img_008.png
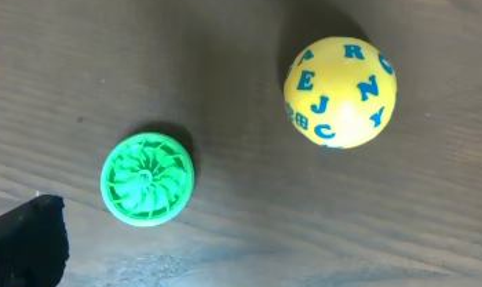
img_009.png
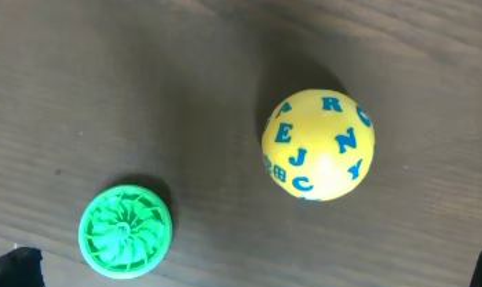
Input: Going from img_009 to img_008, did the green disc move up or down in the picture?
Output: up
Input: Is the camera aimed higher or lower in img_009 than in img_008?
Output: higher
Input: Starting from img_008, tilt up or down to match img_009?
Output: up
